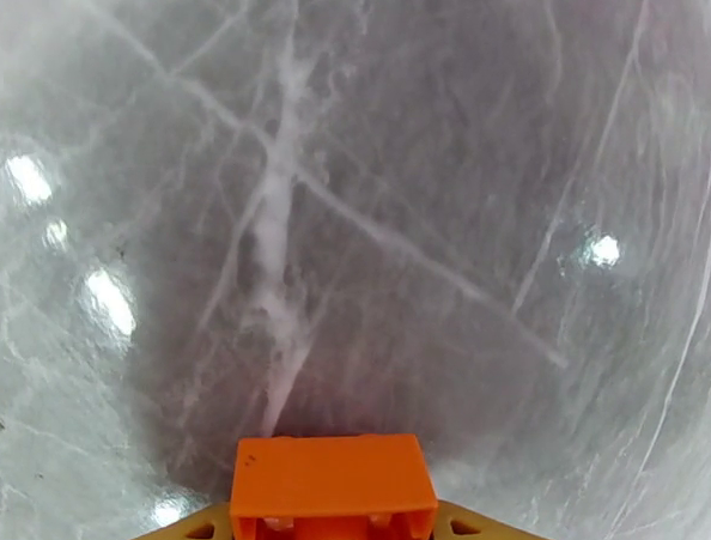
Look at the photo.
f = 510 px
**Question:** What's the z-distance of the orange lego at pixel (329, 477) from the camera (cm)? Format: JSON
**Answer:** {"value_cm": 7.4}

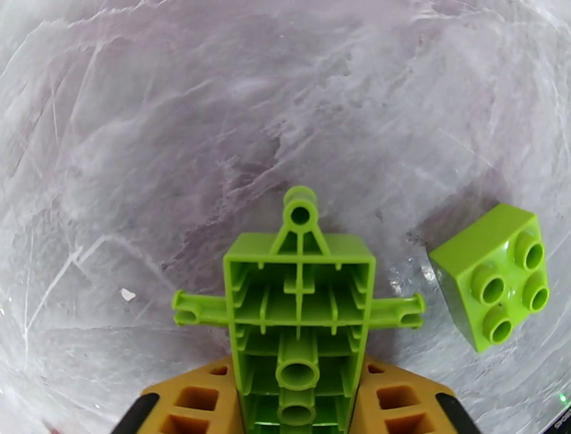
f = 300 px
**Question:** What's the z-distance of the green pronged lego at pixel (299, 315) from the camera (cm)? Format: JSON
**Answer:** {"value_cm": 5.9}

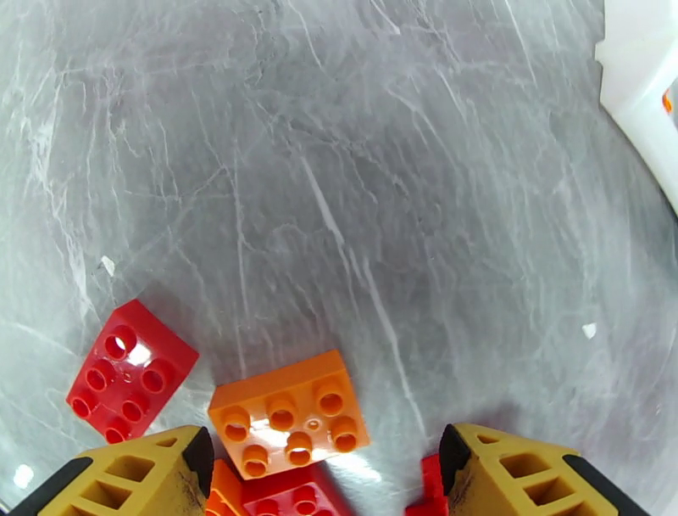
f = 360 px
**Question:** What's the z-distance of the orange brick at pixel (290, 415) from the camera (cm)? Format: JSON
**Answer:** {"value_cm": 10.6}

